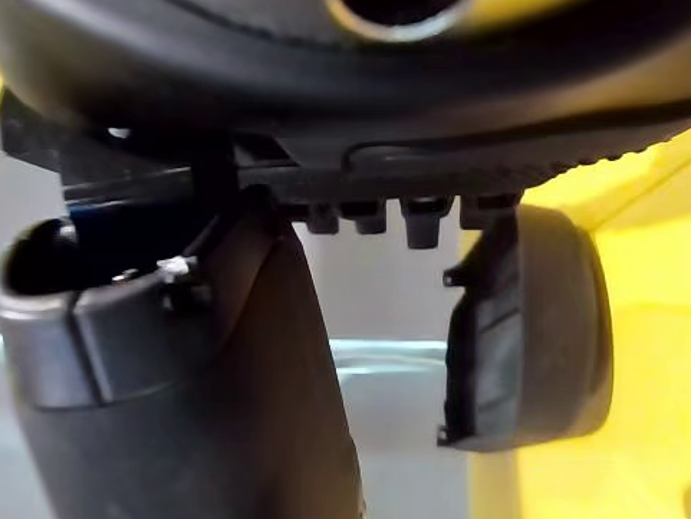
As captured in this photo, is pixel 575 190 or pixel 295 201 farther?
pixel 575 190

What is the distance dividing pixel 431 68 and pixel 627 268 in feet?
0.556

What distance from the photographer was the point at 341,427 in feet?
0.290

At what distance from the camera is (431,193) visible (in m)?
0.084

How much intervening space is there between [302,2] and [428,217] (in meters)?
0.063

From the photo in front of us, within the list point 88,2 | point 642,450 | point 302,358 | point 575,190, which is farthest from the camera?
point 575,190

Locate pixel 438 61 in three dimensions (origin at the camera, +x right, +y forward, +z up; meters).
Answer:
(0.011, 0.052, 0.024)

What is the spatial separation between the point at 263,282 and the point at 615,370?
18.0cm

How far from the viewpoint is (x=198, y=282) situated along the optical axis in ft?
0.177

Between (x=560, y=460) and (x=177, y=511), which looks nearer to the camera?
(x=177, y=511)

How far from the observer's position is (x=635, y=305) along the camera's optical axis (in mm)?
174

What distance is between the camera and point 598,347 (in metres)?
0.191

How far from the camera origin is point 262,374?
6.5 cm

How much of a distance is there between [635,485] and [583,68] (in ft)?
0.593

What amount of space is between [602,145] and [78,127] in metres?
0.077

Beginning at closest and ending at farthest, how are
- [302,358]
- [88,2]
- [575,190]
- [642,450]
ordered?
1. [88,2]
2. [302,358]
3. [642,450]
4. [575,190]

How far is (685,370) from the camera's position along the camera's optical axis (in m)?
0.144

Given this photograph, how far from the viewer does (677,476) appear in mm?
145

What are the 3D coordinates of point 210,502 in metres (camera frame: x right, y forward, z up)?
(-0.019, 0.060, -0.034)

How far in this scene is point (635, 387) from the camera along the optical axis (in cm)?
17.0

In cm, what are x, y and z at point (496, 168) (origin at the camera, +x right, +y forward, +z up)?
(2.6, 7.4, 1.5)

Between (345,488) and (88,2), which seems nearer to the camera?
(88,2)
